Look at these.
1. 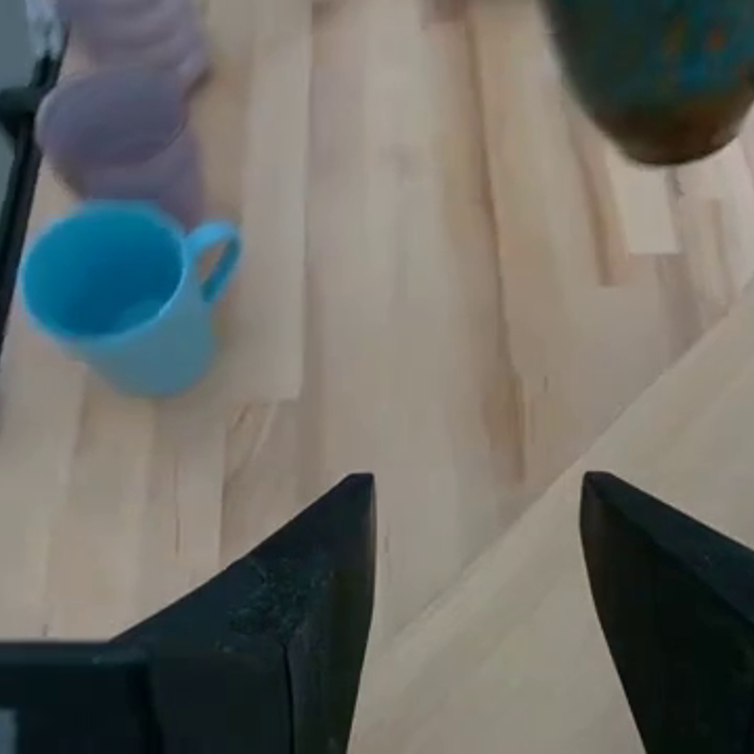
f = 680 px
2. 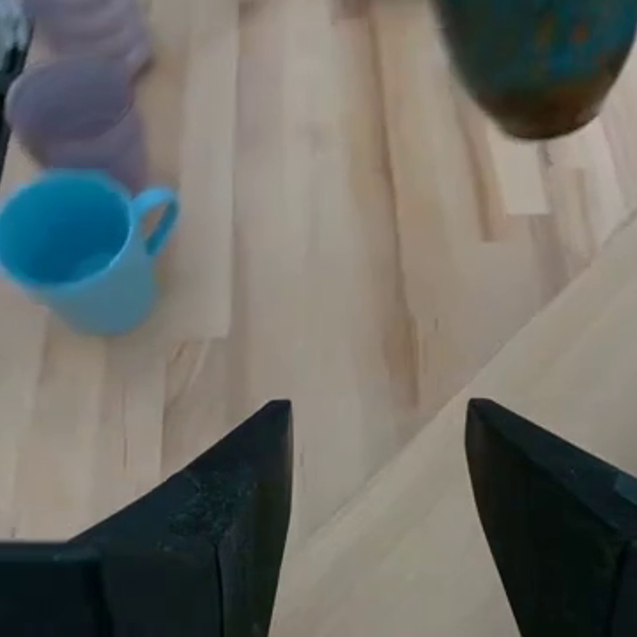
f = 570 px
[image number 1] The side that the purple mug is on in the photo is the left.
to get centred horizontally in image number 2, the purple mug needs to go right.
